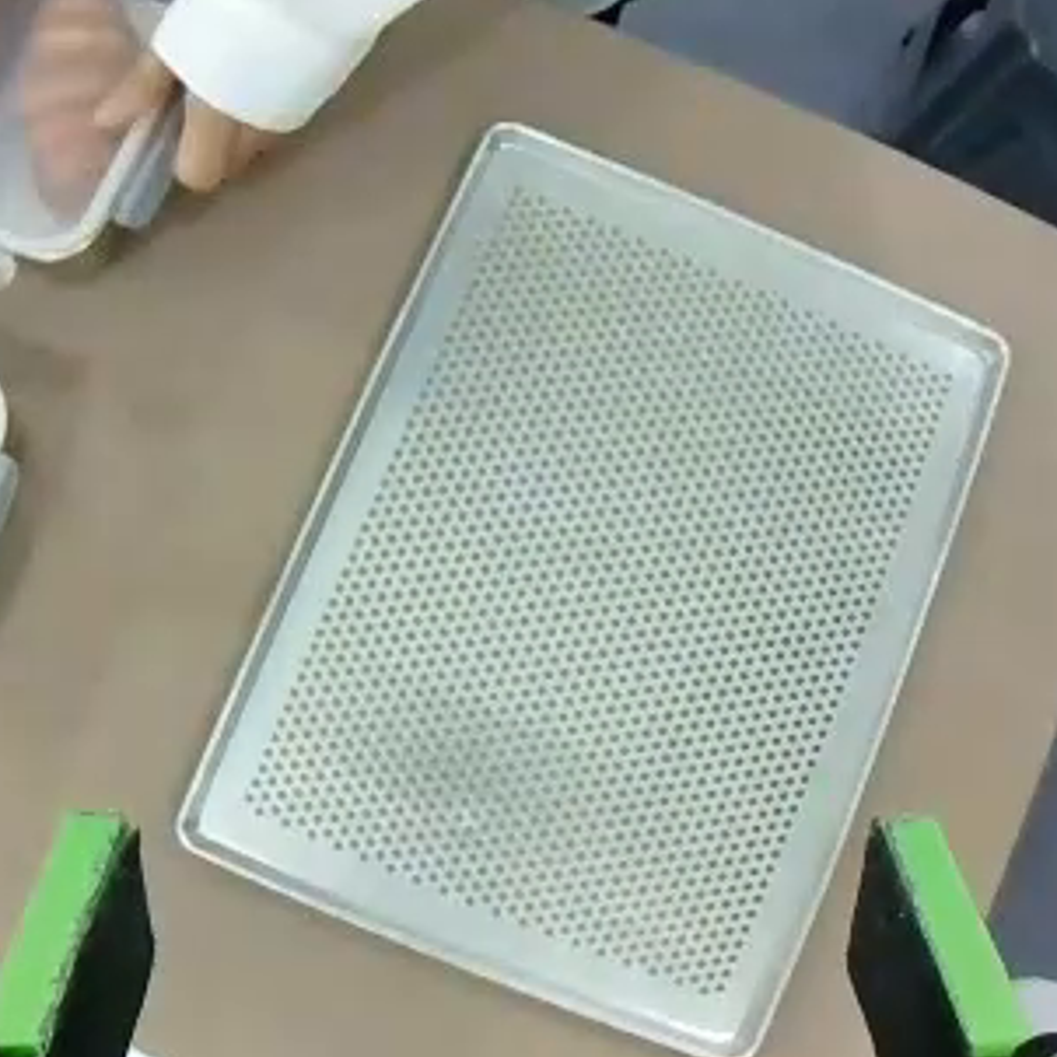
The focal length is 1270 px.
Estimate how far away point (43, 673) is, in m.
0.607
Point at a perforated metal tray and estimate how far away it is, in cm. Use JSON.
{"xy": [551, 736], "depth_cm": 61.4}
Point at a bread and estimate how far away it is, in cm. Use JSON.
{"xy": [85, 47], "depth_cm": 62.8}
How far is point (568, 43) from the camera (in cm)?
67.4
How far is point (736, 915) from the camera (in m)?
0.603
